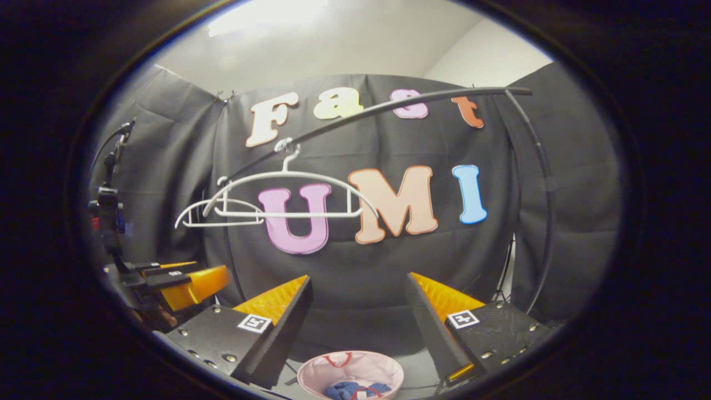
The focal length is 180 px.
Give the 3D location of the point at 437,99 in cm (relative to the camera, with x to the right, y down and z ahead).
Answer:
(12.8, -18.6, 21.2)

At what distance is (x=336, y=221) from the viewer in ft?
2.16

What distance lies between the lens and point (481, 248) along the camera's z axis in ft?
2.18

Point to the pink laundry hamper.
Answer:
[350,369]

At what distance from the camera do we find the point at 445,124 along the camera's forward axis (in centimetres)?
71.6

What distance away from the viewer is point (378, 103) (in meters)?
0.73

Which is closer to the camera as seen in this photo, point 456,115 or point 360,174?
point 360,174

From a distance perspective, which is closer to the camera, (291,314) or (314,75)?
(291,314)

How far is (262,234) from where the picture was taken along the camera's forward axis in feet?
2.14

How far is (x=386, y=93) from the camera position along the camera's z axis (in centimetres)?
73.9

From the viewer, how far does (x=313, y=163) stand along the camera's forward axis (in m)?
0.67

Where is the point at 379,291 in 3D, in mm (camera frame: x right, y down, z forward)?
(96, 401, 644)

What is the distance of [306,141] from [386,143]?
335mm

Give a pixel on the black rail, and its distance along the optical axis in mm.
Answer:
(389,105), 250 mm

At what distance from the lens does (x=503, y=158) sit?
702mm

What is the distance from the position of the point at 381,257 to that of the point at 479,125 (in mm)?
927

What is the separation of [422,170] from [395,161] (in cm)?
12.0

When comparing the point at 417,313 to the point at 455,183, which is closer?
the point at 417,313

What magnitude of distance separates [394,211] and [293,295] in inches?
22.78

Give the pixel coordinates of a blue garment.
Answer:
(345, 390)
